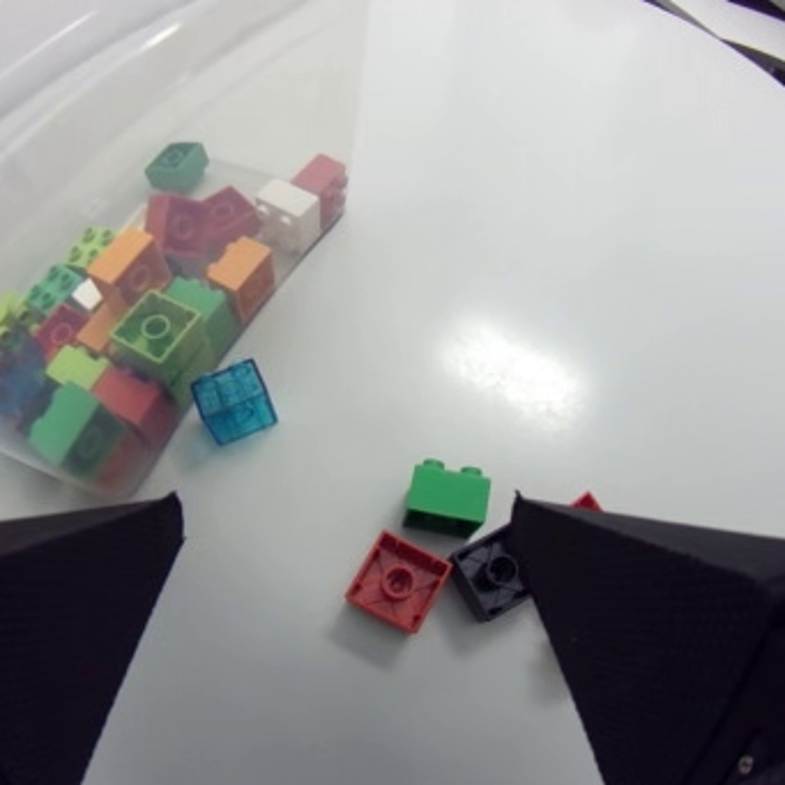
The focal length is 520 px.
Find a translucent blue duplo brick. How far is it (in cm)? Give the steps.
Position in the image: (235, 406)
Endpoints: (201, 415), (265, 390)
Size in pixels = sqrt((265 - 201)^2 + (415 - 390)^2) = 69 px
Physical size: about 3.0 cm
Distance = focal length * physical size / size in pixels = 520 * 3.0 / 69 = 22.6 cm
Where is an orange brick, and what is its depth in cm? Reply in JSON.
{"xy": [240, 272], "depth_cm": 24.3}
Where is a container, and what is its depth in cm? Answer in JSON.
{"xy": [252, 88], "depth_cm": 17.2}
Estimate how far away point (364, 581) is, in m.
0.203
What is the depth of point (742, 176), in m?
0.347
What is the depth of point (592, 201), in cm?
32.1
